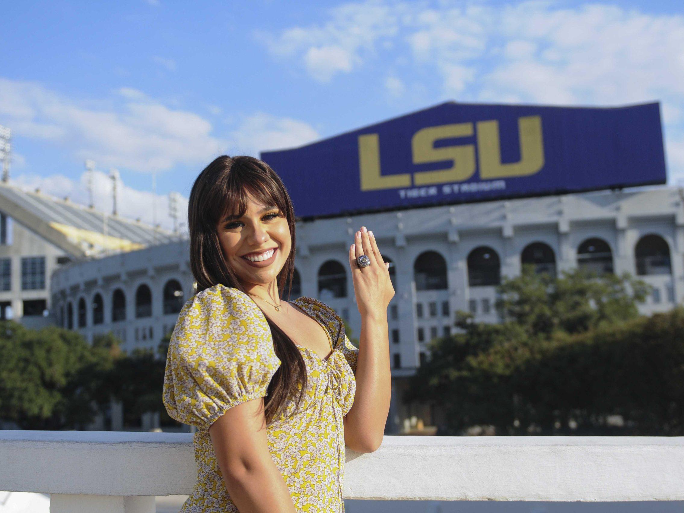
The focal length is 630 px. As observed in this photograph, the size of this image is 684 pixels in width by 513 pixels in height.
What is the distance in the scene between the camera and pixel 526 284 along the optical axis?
29676 mm

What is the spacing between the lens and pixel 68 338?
3413 centimetres

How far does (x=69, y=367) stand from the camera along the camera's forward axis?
105ft

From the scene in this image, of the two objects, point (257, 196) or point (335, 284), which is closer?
point (257, 196)

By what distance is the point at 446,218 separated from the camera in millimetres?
35432

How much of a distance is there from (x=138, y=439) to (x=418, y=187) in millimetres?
33984

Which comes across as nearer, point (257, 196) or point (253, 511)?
point (253, 511)

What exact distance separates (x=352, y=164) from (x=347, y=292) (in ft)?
24.3

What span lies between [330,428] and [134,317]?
1724 inches

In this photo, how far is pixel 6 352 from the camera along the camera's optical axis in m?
29.6

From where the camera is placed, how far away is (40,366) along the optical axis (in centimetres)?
3085

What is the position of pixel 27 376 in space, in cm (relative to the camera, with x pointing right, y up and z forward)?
(-1504, -574, 3005)

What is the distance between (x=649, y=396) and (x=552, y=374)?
11.7 ft

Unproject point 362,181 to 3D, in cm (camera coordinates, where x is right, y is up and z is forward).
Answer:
(118, 427, 3599)

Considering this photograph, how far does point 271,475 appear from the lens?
58.9 inches

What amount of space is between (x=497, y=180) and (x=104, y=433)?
3379cm

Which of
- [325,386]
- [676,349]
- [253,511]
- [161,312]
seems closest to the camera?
[253,511]

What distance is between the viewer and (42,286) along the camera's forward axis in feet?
187

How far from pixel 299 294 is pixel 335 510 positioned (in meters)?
36.4

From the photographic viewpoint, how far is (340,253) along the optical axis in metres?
37.2

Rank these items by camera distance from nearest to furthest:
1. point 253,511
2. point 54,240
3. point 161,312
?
point 253,511
point 161,312
point 54,240

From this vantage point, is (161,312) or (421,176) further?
(161,312)

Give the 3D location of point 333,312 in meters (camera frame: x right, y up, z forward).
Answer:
(-0.03, -0.20, 2.27)
